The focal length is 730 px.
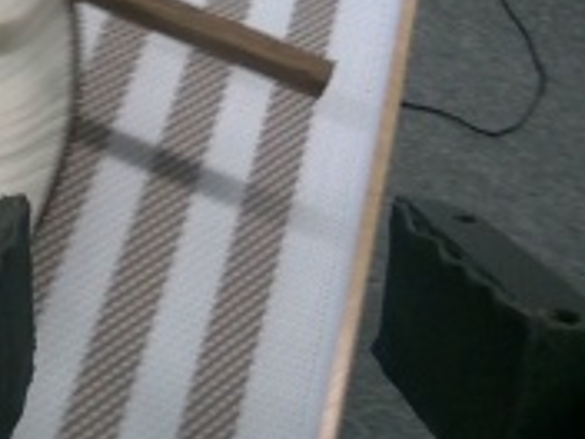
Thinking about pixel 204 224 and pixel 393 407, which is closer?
pixel 204 224

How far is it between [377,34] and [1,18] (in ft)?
0.331

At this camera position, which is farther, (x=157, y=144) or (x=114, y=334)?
(x=157, y=144)

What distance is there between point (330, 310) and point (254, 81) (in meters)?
0.060

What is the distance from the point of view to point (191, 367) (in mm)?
150

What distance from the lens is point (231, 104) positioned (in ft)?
0.586

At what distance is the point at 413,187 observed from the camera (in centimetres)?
98.2

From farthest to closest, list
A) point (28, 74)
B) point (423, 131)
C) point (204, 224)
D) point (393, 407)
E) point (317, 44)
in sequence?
1. point (423, 131)
2. point (393, 407)
3. point (317, 44)
4. point (204, 224)
5. point (28, 74)

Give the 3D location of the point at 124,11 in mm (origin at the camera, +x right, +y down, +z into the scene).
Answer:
(-32, -39, 132)

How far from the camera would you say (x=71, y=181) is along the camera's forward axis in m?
0.157

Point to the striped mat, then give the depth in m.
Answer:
(191, 244), 0.161 m

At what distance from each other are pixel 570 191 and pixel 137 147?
97.9cm

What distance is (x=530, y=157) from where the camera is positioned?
1.060 m

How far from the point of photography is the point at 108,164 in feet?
0.530

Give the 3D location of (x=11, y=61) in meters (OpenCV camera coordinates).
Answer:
(-0.059, -0.033, 0.144)

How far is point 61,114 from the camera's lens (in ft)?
0.416

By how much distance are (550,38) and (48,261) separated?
1.133 m

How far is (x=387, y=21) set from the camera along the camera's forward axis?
20.5 centimetres
